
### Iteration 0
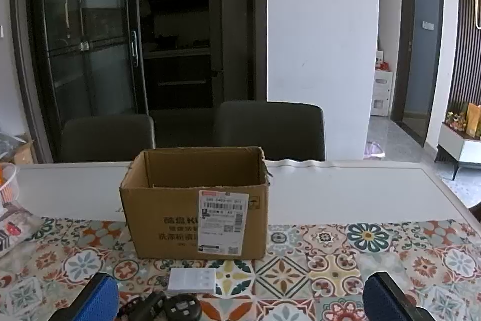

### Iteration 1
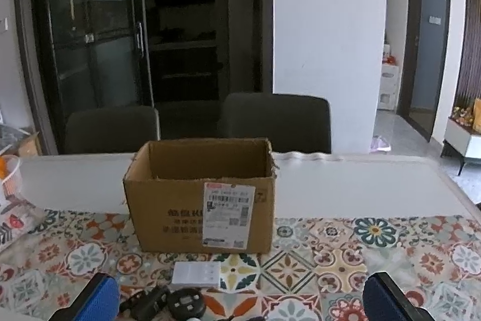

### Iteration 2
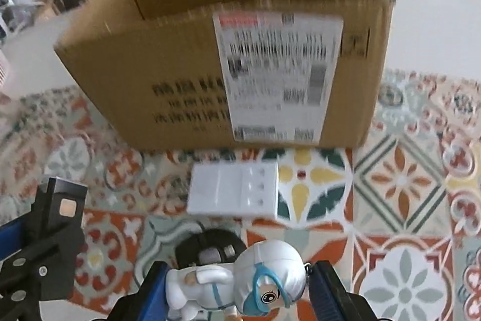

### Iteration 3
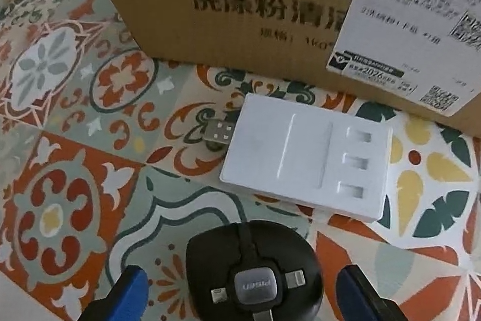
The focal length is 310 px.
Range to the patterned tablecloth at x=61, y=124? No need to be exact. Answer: 180 millimetres.
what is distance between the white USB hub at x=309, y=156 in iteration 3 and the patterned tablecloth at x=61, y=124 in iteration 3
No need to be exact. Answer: 160 millimetres.
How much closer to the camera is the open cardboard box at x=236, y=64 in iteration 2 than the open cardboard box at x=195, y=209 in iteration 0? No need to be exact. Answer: 280 millimetres.
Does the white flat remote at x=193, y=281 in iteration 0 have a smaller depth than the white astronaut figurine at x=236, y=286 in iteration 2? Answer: No.
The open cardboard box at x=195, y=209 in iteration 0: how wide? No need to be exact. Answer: 229 millimetres.
